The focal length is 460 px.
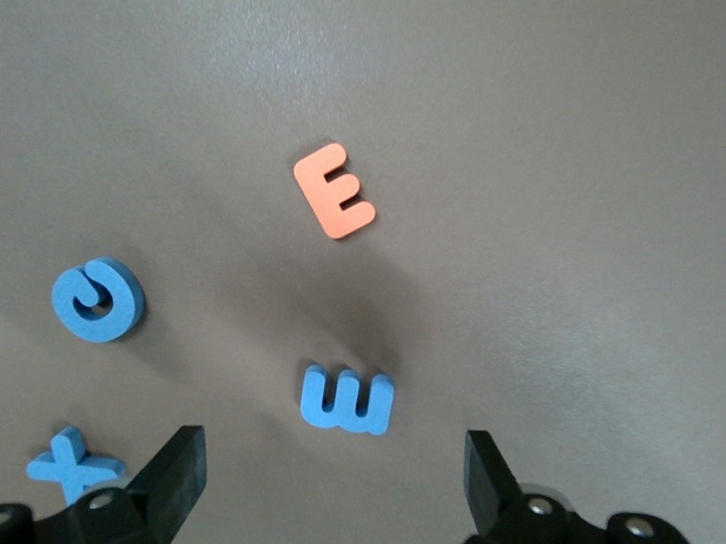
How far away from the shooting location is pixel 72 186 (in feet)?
0.574

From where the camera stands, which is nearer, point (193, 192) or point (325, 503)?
point (193, 192)

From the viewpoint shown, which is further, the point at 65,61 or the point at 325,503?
the point at 325,503

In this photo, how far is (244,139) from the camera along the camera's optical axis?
172mm

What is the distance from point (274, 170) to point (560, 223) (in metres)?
0.113

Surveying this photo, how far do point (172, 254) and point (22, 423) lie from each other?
0.101 metres

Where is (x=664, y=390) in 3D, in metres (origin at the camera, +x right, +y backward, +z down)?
(0.128, -0.191, 0.050)

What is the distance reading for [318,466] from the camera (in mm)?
197

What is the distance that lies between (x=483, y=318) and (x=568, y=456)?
0.075 metres

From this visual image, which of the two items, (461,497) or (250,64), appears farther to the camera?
(461,497)

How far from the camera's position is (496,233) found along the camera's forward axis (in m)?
0.179

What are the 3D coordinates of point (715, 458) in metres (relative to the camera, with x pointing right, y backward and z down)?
(0.155, -0.197, 0.082)

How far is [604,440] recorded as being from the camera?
19.5 cm

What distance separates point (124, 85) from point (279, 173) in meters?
0.065

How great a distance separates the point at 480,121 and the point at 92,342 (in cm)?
17.7

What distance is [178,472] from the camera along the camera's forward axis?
0.424 feet

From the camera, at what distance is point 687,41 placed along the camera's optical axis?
16.6cm

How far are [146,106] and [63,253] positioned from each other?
0.067m

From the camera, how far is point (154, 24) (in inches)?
6.47

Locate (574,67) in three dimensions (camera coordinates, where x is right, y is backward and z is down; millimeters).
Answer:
(78, -167, -75)

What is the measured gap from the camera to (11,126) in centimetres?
17.1
